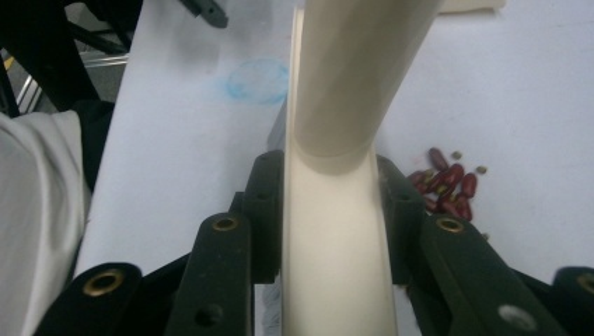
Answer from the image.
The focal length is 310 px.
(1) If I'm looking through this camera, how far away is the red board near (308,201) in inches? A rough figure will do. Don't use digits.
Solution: Not in view
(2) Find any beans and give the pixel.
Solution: (449,182)
